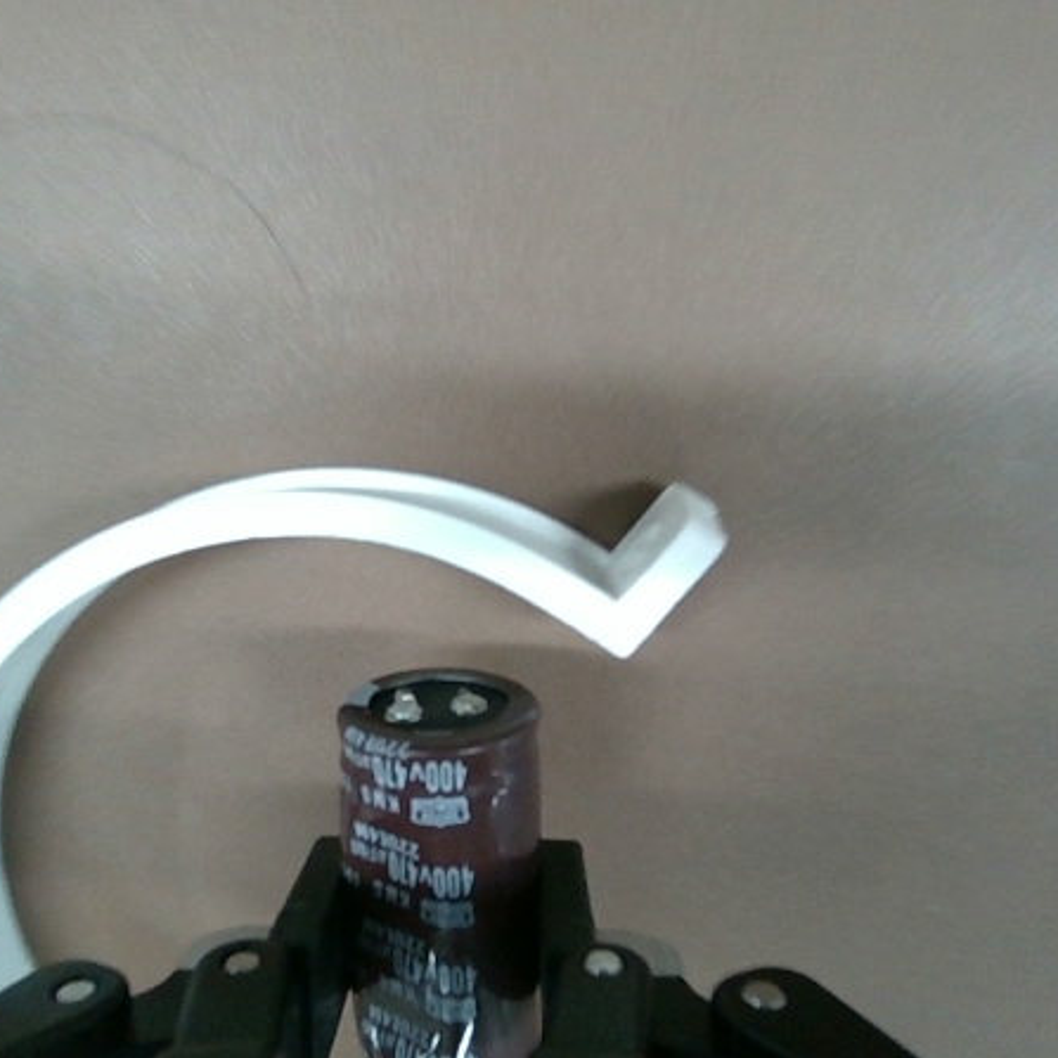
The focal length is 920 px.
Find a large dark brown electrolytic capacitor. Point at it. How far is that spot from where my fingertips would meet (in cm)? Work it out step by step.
Where the fingertips would meet: pixel (444, 925), depth: about 16.4 cm
Large dark brown electrolytic capacitor: pixel (439, 744), depth: about 12.9 cm
Ahead = object depth - fingertip depth = 12.9 - 16.4 = -3.5 cm
Right of the fingertips: about 0.1 cm
Down from the fingertips: about -3.9 cm
Straight-line distance = sqrt(ahead^2 + right^2 + down^2) = sqrt((-3.5)^2 + 0.1^2 + (-3.9)^2) = 5.2 cm
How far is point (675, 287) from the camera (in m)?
0.158
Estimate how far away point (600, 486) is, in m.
0.166
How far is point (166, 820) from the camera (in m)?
0.184
